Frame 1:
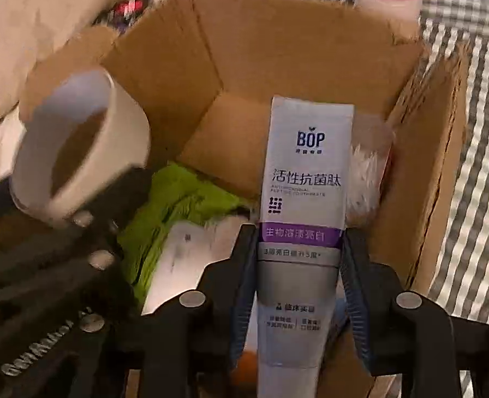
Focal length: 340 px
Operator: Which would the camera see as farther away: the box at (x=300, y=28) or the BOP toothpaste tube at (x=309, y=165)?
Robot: the box
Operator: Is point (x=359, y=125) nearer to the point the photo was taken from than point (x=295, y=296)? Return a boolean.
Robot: false
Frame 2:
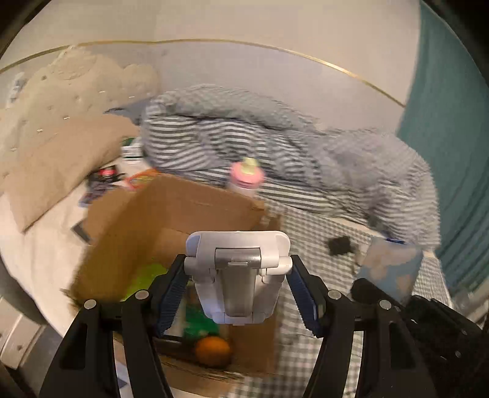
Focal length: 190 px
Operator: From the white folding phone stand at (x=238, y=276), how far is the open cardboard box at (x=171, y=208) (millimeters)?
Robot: Straight line: 322 mm.
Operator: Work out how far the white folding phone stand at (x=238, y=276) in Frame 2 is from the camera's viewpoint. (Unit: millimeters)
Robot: I'd say 99 mm.
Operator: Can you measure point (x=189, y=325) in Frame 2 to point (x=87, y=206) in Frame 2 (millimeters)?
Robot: approx 440 mm
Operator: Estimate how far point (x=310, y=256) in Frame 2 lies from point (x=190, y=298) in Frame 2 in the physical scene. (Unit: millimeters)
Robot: Just about 319 mm.
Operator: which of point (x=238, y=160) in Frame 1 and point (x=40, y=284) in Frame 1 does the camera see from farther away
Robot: Point (x=238, y=160) in Frame 1 is more distant.
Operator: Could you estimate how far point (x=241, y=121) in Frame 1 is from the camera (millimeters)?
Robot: Its depth is about 359 mm.
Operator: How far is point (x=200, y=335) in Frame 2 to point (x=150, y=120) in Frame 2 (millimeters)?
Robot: Around 512 mm.
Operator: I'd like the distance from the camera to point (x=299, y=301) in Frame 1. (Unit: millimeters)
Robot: It's about 119 mm away.
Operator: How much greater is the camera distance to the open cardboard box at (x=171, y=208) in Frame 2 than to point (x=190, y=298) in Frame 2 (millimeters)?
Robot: It's 121 mm deeper.
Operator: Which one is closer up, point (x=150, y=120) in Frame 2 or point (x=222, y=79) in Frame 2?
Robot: The closer one is point (x=150, y=120) in Frame 2.
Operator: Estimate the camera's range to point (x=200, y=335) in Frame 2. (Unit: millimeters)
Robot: 235 mm or so.
